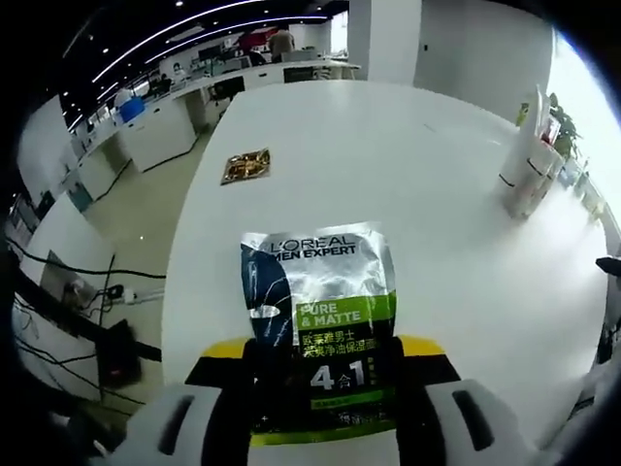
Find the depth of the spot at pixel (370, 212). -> about 7.4 inches
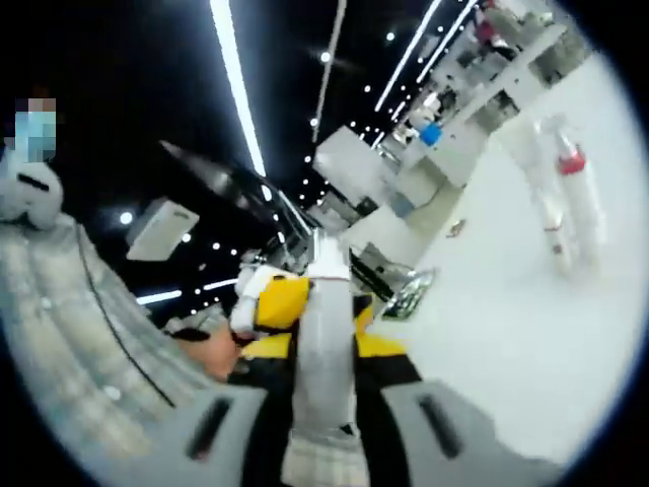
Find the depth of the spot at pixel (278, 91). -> about 94.2 inches
